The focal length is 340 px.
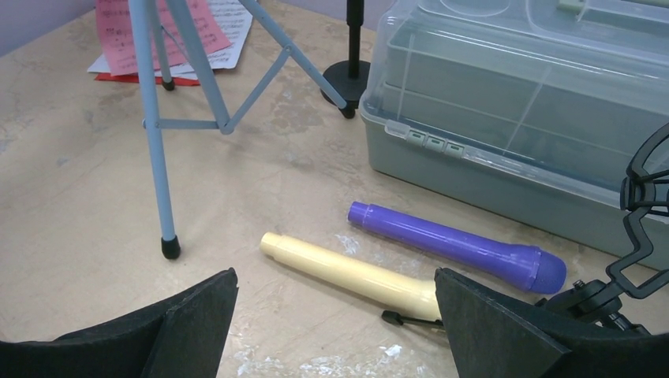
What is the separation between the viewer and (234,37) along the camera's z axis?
0.649m

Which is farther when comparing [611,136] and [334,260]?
[334,260]

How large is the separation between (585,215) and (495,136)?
0.130 metres

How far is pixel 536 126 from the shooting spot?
0.981 feet

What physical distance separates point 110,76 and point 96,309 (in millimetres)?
423

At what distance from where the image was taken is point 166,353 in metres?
0.085

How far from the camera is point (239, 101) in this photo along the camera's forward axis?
55.3cm

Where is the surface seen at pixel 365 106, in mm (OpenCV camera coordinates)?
(27, -95, 375)

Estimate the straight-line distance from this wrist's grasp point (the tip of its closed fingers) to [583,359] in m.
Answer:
0.098

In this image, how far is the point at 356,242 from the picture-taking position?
0.406 metres

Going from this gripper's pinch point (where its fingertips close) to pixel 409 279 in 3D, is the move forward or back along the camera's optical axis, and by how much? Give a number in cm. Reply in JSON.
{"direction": "forward", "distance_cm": 19.7}

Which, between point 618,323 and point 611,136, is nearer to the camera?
point 618,323

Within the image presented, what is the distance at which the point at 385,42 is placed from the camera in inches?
12.22

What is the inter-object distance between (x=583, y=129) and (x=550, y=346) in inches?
11.08

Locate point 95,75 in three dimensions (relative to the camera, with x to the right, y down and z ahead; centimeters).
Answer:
(-43.4, -20.9, 60.0)

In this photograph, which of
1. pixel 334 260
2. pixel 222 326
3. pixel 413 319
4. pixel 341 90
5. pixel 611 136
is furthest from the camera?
pixel 341 90

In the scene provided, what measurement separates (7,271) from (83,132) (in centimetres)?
22.3

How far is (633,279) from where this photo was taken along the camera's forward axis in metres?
0.373

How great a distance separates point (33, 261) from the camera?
401mm

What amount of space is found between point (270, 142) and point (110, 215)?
0.228 metres

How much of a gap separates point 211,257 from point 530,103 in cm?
36.5

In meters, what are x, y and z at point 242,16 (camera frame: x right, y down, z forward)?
(-0.199, -0.359, 0.691)

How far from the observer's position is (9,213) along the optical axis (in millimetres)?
439

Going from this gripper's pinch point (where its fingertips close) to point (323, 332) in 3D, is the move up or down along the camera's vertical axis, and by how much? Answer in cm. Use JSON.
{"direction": "down", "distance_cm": 10.7}

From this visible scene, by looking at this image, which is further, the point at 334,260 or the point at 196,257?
the point at 196,257

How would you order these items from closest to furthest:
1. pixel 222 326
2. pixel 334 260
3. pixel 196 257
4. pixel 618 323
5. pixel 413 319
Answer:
pixel 222 326 < pixel 618 323 < pixel 413 319 < pixel 334 260 < pixel 196 257

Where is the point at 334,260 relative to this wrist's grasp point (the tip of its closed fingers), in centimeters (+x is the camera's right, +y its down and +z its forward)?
(-0.4, 3.5, 21.6)
